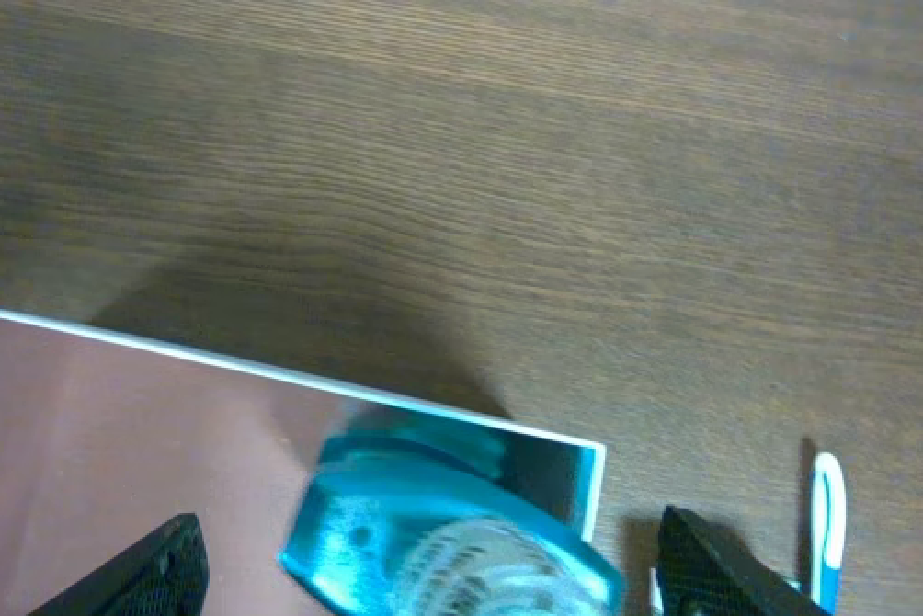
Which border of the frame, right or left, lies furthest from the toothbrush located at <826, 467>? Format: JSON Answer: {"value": "left"}
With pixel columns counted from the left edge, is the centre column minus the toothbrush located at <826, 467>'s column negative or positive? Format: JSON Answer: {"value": "negative"}
